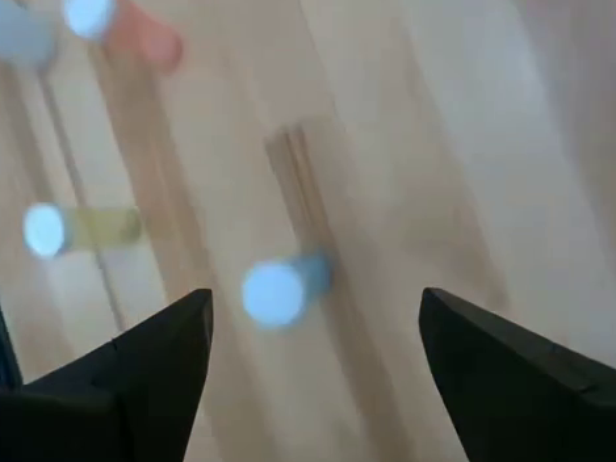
### Give the 3D distance separating the spot at (96, 231) and the pale-capped bottle at (277, 290). I need it in mm.
122 mm

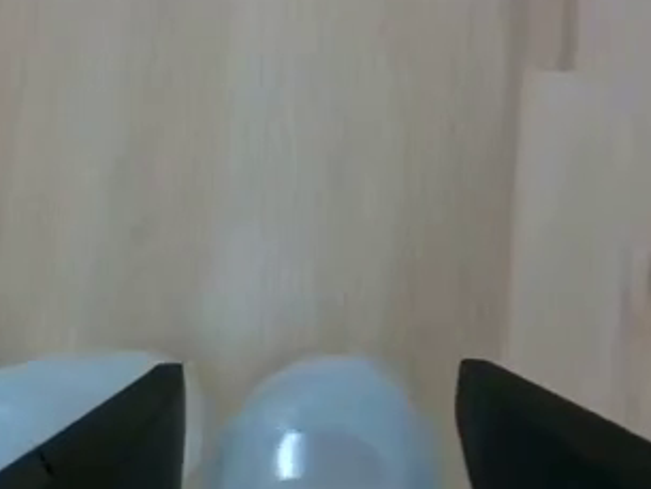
### Give the 3D distance separating the spot at (434, 295) and the spot at (139, 361). I need it in mm.
172 mm

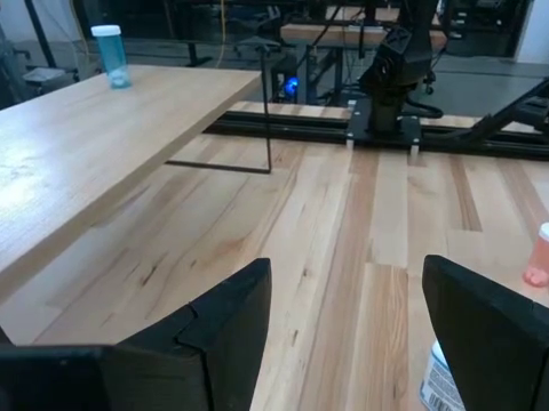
### Give the 3D distance separating the orange bottle at (548, 254) and the spot at (459, 200). I need it in mm.
161 mm

